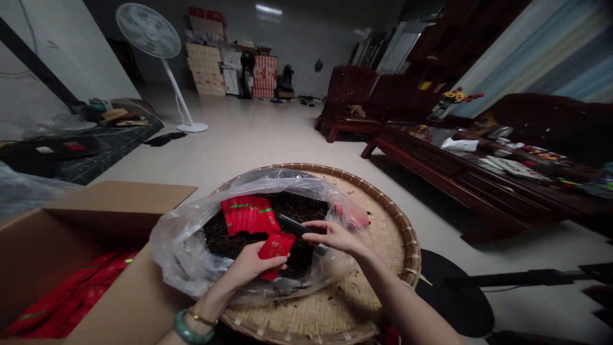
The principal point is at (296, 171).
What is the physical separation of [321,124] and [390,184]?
4.814 ft

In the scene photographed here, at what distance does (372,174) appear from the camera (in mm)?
1735

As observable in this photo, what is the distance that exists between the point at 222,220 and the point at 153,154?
4.828ft

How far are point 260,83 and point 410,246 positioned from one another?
5.156 metres

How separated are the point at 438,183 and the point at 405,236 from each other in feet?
3.507

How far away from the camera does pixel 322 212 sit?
46.9 centimetres

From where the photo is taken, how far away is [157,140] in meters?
1.539

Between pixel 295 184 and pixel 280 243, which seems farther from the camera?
pixel 295 184

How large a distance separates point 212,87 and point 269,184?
458.4 centimetres

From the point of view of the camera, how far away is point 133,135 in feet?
4.655

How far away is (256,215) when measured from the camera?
0.414m

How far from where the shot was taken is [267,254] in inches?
11.97

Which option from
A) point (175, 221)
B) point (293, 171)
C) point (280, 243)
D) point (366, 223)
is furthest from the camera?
point (293, 171)

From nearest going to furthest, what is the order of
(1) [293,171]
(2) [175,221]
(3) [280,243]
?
(3) [280,243] < (2) [175,221] < (1) [293,171]

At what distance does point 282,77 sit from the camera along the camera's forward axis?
445.0 cm

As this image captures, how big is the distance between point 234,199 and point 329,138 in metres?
1.903

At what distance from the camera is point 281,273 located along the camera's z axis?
0.355m

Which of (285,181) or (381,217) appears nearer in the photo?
(285,181)

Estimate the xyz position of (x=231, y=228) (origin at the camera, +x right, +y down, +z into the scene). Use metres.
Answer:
(-0.162, 0.188, 0.374)

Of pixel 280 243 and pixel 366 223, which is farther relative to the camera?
pixel 366 223

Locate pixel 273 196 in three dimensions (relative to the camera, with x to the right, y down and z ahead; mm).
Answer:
(-75, 108, 499)

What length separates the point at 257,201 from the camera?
43.6cm

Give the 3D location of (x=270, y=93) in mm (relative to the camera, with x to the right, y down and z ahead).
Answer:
(-719, -2902, 4173)
